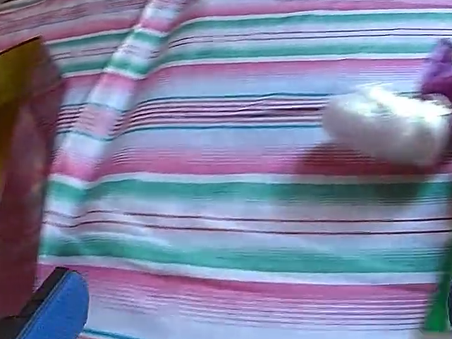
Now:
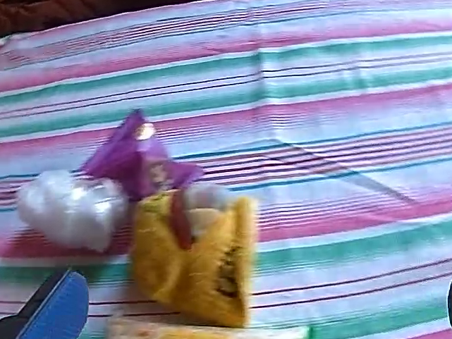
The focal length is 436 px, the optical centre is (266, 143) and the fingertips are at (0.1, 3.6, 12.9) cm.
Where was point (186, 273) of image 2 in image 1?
out of view
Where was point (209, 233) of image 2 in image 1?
out of view
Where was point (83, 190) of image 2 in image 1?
[419, 103]
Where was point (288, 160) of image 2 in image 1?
out of view
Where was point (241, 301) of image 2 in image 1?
out of view
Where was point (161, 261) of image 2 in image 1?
out of view
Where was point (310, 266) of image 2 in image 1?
out of view
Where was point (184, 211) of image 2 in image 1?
out of view
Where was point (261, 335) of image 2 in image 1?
out of view
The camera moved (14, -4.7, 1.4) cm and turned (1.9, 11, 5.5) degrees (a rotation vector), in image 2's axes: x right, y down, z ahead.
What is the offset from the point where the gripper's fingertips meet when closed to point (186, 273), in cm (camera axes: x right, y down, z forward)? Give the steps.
Match in image 1: out of view, so can't triangulate
Depth by eye ≈ 19.8 cm
Right of the camera ≈ -3.8 cm
Down from the camera ≈ 6.2 cm
From the fingertips = (right, down, depth) − fingertips = (-3.8, 6.2, 19.8) − (0.1, 3.6, 12.9) = (-3.9, 2.6, 6.9) cm
Would closing now pinch that exact spot? no
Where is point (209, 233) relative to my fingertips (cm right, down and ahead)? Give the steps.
Match in image 1: out of view, so can't triangulate
Depth by eye ≈ 20.2 cm
Right of the camera = (x − centre x) × depth ÷ focal length = (209 − 266) × 20.2 ÷ 436 = -2.6 cm
Down from the camera = (y − centre y) × depth ÷ focal length = (233 − 143) × 20.2 ÷ 436 = 4.2 cm
From the fingertips = (right, down, depth) − fingertips = (-2.6, 4.2, 20.2) − (0.1, 3.6, 12.9) = (-2.7, 0.6, 7.3) cm
Would closing now pinch that exact spot? no
